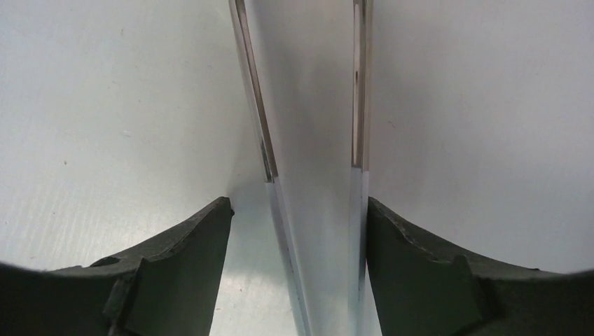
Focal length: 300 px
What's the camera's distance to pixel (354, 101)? About 5.8 inches
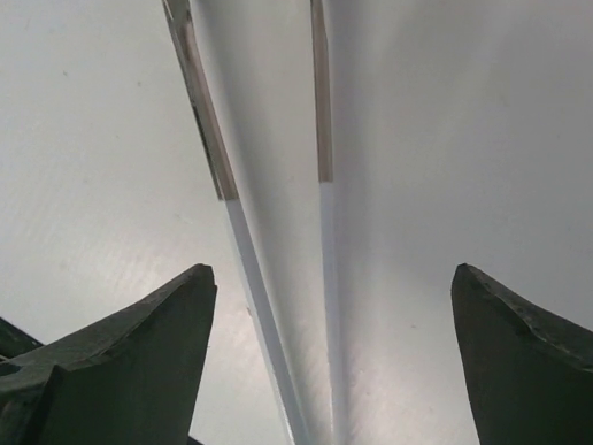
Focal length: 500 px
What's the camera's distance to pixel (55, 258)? About 9.9 inches
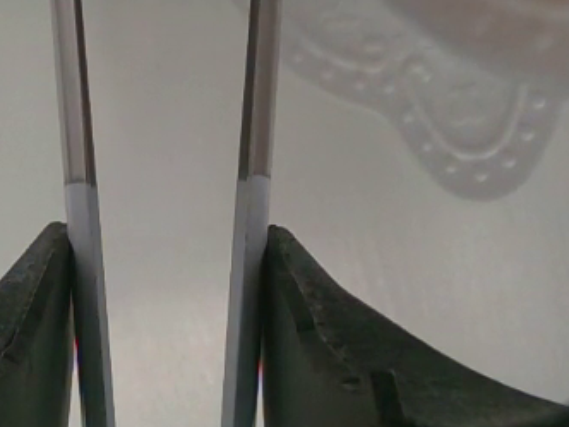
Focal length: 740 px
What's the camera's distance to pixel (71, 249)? About 4.9 inches
